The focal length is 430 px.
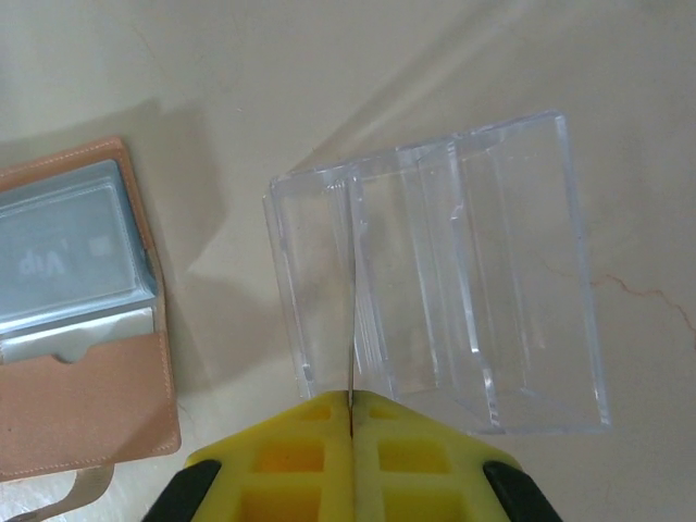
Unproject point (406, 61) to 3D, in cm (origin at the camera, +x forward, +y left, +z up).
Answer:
(19.2, -2.7, 9.0)

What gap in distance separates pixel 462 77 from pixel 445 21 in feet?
0.09

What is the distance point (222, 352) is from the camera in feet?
0.71

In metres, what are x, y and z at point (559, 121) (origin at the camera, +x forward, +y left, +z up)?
(0.185, -0.093, 0.061)

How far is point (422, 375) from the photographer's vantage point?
20.0 cm

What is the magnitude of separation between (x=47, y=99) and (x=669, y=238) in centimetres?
30.4

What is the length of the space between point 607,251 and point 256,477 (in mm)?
184

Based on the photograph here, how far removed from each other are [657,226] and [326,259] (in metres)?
0.15

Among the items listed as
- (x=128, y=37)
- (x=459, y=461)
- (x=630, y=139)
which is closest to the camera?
(x=459, y=461)

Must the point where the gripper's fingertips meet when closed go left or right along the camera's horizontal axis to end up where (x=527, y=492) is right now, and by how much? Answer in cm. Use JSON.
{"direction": "right", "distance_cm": 2.3}

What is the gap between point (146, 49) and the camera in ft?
0.68

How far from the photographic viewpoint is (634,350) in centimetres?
18.8

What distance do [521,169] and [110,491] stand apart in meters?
0.27

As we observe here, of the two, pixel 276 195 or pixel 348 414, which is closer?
pixel 348 414

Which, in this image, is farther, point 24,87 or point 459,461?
point 24,87

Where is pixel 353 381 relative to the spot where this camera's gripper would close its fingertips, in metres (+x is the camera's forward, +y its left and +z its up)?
(0.107, -0.002, -0.023)

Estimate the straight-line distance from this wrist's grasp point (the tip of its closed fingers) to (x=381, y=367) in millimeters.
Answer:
110

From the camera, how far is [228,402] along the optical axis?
0.712 ft

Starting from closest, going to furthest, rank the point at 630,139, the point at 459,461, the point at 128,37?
the point at 459,461
the point at 630,139
the point at 128,37

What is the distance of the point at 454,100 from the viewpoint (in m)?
0.19

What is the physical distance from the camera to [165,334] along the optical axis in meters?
0.21

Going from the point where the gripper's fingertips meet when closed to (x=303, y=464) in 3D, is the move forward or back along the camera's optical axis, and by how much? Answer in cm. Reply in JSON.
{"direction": "back", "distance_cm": 2.2}

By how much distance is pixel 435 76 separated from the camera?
0.625 feet

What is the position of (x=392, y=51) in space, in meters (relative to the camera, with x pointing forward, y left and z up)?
(0.192, -0.021, 0.095)

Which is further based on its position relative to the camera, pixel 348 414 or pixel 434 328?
pixel 434 328

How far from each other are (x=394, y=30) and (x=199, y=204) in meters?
0.12

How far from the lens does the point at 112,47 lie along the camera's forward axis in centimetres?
21.0
